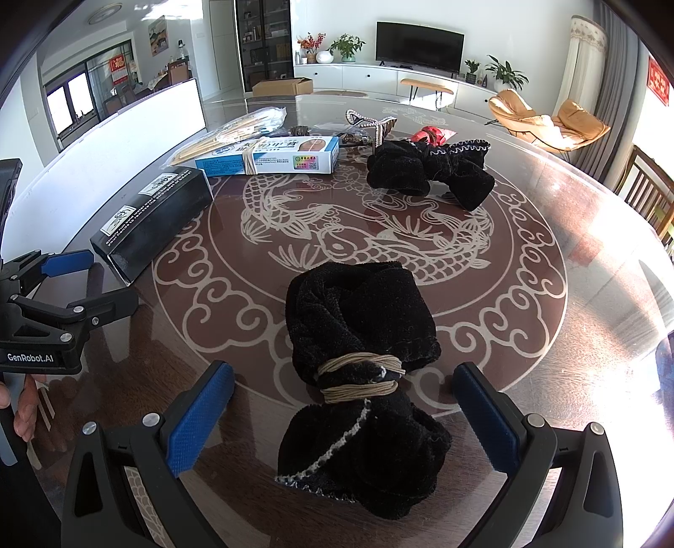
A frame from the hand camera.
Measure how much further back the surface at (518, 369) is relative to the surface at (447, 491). Roughly 31 millimeters
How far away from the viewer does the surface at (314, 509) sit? Roughly 76 millimeters
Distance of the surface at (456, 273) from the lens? Roughly 147 millimeters
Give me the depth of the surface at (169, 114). Roughly 262 millimeters
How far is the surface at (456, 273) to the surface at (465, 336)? Roughly 42 millimeters
